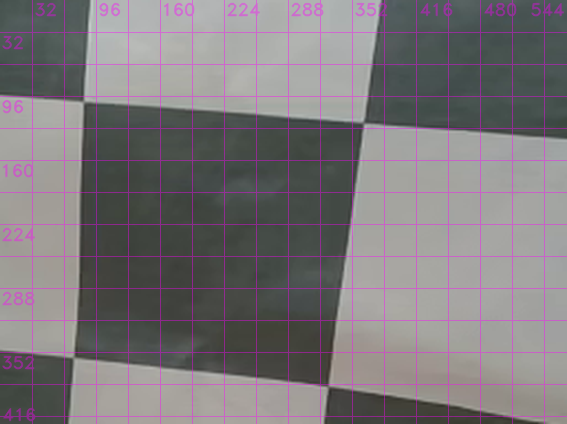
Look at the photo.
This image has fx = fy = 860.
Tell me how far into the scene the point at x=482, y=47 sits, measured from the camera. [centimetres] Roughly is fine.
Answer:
Maybe 47 centimetres.
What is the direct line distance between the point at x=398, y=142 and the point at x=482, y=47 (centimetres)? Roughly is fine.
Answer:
Approximately 6 centimetres.
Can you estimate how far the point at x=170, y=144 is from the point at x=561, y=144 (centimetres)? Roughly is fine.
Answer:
I get 20 centimetres.
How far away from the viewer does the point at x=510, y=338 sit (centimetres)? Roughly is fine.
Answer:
The camera is 50 centimetres from the point at x=510, y=338.
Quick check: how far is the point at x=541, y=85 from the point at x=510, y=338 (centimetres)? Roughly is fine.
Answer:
About 14 centimetres, straight-line.
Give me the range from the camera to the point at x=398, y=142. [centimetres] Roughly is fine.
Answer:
That's 48 centimetres.
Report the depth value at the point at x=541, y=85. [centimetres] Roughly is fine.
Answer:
About 47 centimetres from the camera.
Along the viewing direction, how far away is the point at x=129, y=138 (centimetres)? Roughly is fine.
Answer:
Maybe 49 centimetres.
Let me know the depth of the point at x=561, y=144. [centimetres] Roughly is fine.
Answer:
I'd say 47 centimetres.
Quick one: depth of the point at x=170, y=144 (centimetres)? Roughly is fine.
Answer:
That's 49 centimetres.
